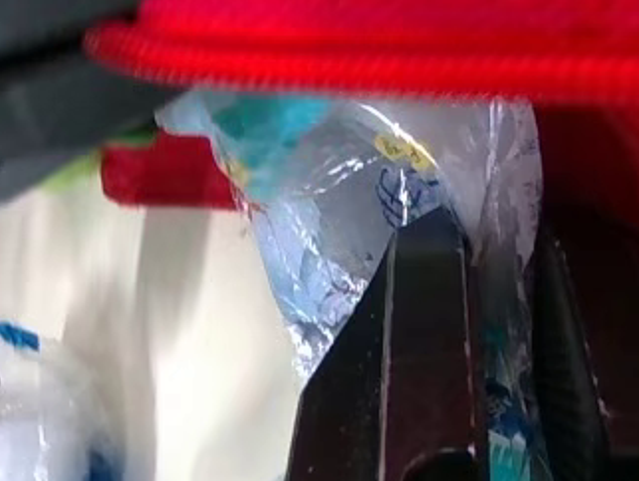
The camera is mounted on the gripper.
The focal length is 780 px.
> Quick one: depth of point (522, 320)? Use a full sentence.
From the look of it, point (522, 320) is 8 centimetres from the camera.
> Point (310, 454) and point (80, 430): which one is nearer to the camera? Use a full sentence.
Of point (310, 454) and point (80, 430), the shallower in depth is point (310, 454).
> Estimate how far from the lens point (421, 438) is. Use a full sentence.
Point (421, 438) is at a depth of 6 centimetres.
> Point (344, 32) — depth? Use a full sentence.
Along the camera's viewing axis, point (344, 32) is 6 centimetres out.
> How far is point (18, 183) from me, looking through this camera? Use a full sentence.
From where the picture was taken, point (18, 183) is about 10 centimetres away.
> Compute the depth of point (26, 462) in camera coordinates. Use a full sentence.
The distance between the lens and point (26, 462) is 17 centimetres.
